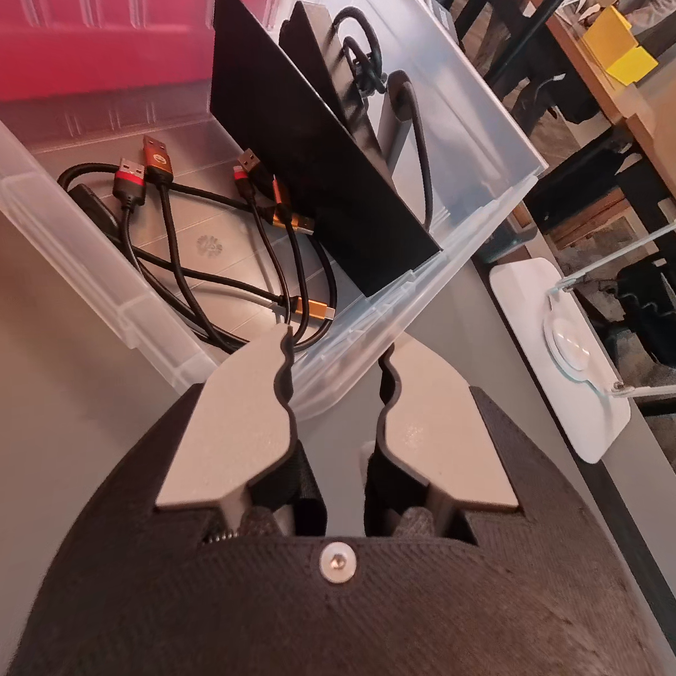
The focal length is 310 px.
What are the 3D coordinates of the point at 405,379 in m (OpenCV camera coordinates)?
(0.021, 0.013, 0.095)

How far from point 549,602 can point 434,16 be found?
0.34 metres

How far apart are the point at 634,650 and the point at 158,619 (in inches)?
2.67

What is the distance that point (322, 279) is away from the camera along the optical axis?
0.23 metres

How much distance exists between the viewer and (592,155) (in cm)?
147.8

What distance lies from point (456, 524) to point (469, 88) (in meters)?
0.30

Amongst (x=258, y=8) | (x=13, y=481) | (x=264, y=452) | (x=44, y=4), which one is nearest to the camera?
(x=264, y=452)

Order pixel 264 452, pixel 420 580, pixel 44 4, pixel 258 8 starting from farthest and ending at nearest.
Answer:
pixel 258 8 > pixel 44 4 > pixel 264 452 > pixel 420 580

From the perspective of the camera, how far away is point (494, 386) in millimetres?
284

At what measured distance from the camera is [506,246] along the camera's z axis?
1.033 feet

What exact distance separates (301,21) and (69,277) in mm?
203

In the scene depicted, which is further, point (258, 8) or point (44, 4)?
point (258, 8)

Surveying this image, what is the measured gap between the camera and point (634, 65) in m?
1.30

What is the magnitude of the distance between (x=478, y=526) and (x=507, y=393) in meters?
0.27

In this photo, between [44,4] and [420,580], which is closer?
[420,580]

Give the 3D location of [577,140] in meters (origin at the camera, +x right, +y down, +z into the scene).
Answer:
(2.487, -2.028, 3.291)

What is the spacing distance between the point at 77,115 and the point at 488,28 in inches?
102.01

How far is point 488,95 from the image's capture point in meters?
0.24

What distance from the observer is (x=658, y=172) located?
1085 millimetres

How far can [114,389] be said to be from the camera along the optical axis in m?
0.15

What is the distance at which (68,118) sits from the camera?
18.3 centimetres

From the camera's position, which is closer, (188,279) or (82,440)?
(82,440)

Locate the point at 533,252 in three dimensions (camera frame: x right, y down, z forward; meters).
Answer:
(0.261, -0.112, 0.418)
